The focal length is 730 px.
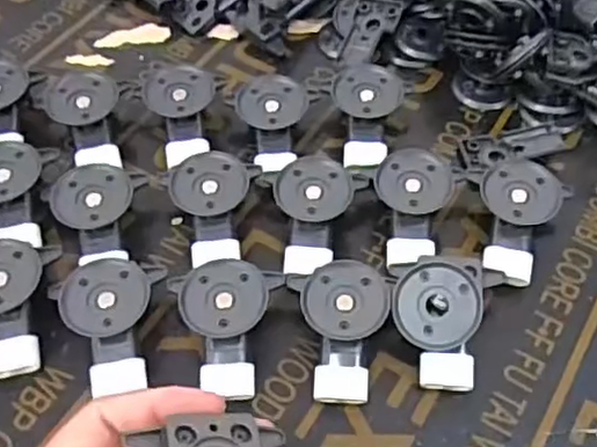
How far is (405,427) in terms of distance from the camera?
34.9 centimetres

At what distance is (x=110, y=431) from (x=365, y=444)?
13.2 centimetres

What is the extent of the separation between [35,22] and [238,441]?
386 mm

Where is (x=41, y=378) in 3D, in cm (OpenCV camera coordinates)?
(-12.8, 7.7, 36.6)

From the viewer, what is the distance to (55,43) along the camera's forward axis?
0.510m

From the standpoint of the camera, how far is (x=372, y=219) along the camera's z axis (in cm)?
44.2

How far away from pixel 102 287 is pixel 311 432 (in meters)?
0.126

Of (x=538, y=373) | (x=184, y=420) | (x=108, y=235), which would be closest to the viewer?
(x=184, y=420)

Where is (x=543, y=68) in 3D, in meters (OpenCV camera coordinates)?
(0.150, -0.095, 0.443)

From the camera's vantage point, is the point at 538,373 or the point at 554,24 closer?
the point at 538,373

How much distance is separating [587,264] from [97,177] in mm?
274

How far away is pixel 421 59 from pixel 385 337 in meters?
0.213

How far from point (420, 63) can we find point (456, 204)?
12.0cm

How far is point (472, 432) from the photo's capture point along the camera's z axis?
345 millimetres

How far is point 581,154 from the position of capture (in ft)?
1.457

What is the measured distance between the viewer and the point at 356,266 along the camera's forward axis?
14.43 inches

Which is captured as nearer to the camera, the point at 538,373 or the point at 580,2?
the point at 538,373

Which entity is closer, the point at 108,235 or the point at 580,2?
the point at 108,235

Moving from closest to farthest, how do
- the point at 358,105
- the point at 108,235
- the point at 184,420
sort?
the point at 184,420 → the point at 108,235 → the point at 358,105

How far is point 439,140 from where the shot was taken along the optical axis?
45.6 cm

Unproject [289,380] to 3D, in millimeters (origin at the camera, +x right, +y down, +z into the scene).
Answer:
(-5, 79, 363)

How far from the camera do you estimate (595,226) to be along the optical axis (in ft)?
1.355

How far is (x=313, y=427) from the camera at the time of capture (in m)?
0.348
